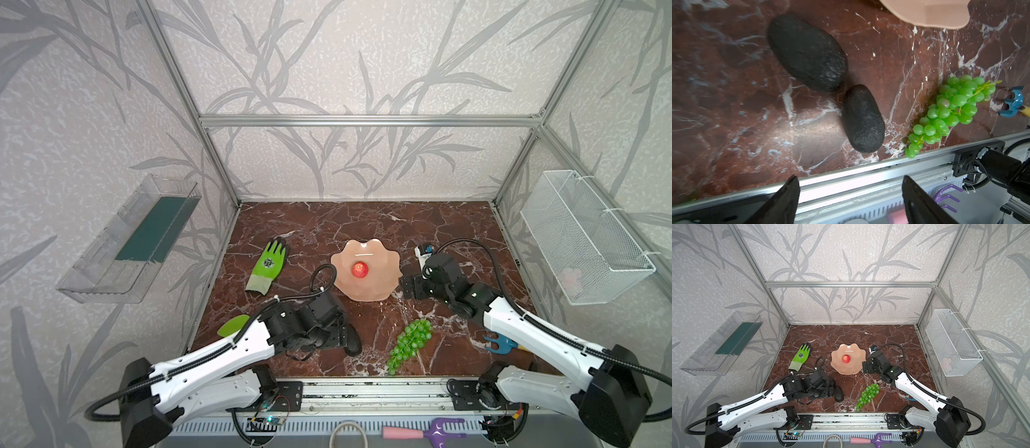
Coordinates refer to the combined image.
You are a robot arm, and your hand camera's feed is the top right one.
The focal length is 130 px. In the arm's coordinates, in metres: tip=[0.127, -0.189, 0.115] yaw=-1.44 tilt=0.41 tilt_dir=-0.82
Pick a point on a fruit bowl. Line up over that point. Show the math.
Fruit bowl: at (923, 13)
Spot straight below the gripper: (825, 129)
Gap right in the picture: about 0.123 m
Gap up in the picture: about 0.148 m
Picture right, in the arm's axes = (cos(yaw), sin(yaw)) = (cos(-1.44), sin(-1.44)) = (0.130, -0.991)
Picture up, in the arm's axes = (-sin(yaw), cos(yaw)) = (0.991, 0.130)
Move = gap right * picture right + gap up * picture up = 0.123 * (0.130, -0.991) + 0.148 * (0.991, 0.130) = (0.163, -0.103) m
Target = tip + move = (0.127, -0.189) + (0.163, -0.103) = (0.290, -0.292) m
Length of the move = sqrt(0.163^2 + (-0.103)^2) = 0.193 m
Already lined up (within 0.02 m)? 0.193 >= 0.02, so no
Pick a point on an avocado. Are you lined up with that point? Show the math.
Avocado: at (807, 52)
Spot straight below the gripper: (825, 129)
Gap right in the picture: about -0.021 m
Gap up in the picture: about 0.094 m
Picture right, in the arm's axes = (cos(yaw), sin(yaw)) = (cos(-1.44), sin(-1.44)) = (0.130, -0.991)
Picture up, in the arm's axes = (-sin(yaw), cos(yaw)) = (0.991, 0.130)
Move = gap right * picture right + gap up * picture up = -0.021 * (0.130, -0.991) + 0.094 * (0.991, 0.130) = (0.090, 0.033) m
Target = tip + move = (0.127, -0.189) + (0.090, 0.033) = (0.217, -0.156) m
Length of the move = sqrt(0.090^2 + 0.033^2) = 0.096 m
Lined up (within 0.02 m)? 0.096 >= 0.02, so no
